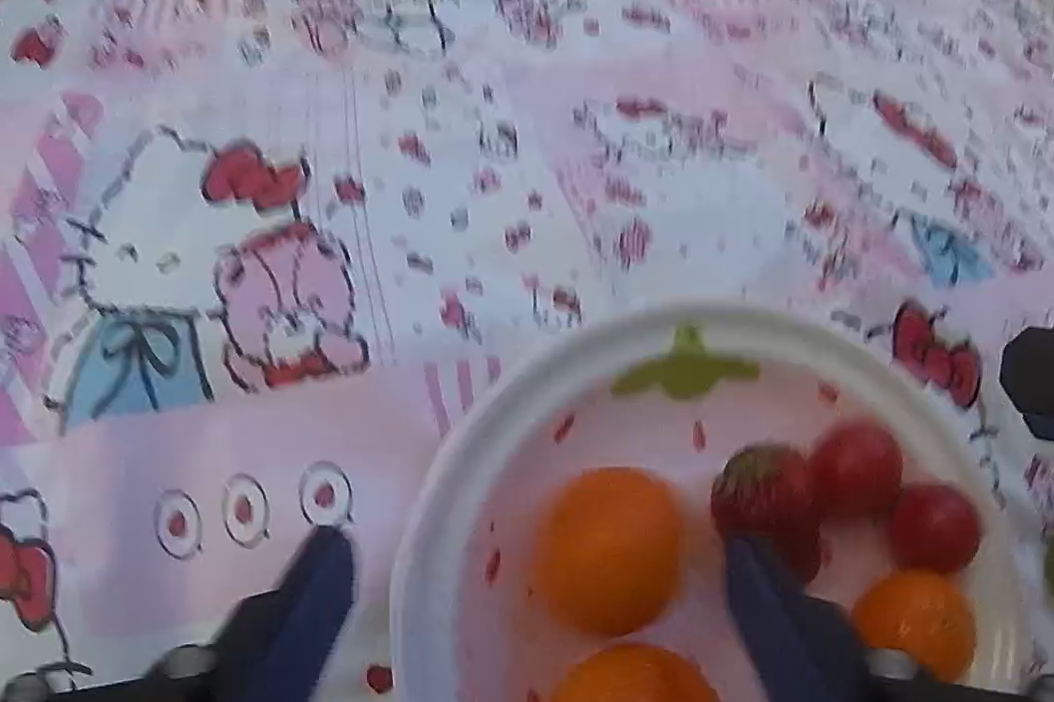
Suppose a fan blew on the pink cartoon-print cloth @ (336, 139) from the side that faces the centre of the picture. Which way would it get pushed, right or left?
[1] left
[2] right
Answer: [1] left
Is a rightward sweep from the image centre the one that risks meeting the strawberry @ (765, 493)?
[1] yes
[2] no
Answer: [1] yes
